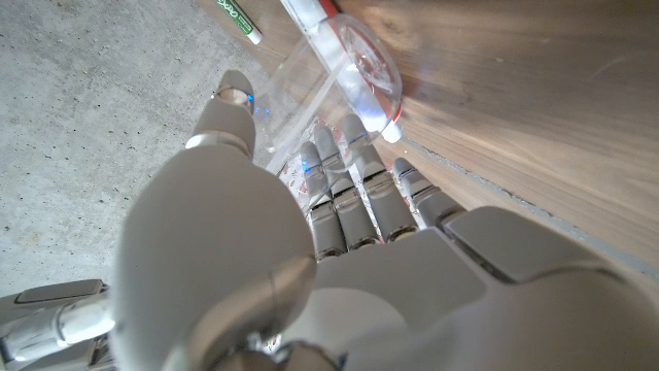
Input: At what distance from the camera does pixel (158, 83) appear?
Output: About 607 mm
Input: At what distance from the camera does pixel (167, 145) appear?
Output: About 688 mm
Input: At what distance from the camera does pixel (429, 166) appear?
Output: About 315 mm
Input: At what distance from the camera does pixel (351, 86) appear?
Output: About 132 mm
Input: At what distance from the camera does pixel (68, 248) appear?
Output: About 685 mm
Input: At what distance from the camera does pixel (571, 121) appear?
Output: About 98 mm
